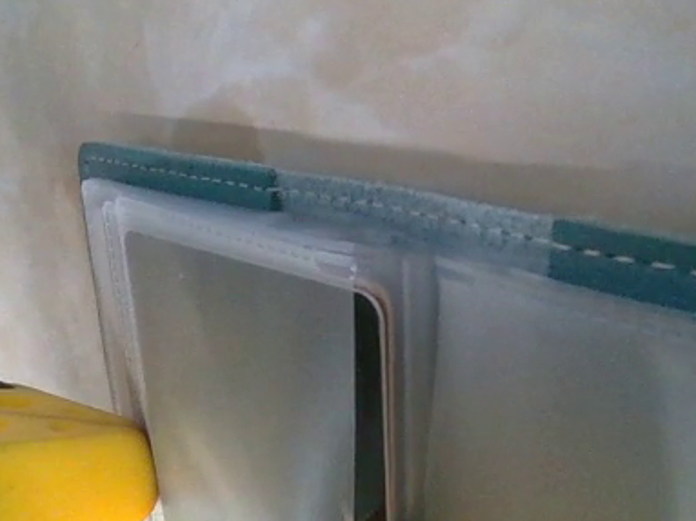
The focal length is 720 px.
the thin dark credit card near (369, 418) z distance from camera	8.7 centimeters
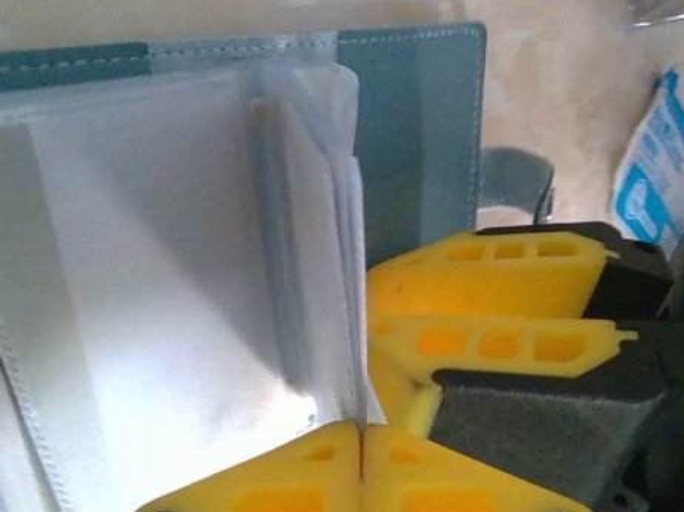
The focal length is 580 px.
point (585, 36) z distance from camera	22.6 centimeters
